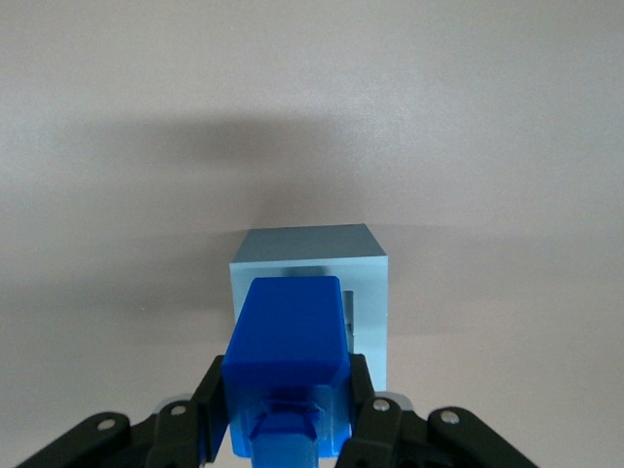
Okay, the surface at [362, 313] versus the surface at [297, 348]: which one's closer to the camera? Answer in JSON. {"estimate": "surface at [297, 348]"}
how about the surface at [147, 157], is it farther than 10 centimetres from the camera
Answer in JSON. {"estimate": true}
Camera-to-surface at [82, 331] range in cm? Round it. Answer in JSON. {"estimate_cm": 30}
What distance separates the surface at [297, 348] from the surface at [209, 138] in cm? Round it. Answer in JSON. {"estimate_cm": 19}
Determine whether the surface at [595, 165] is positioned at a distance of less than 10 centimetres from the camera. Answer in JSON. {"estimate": false}
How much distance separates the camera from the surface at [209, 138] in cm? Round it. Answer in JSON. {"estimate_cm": 27}
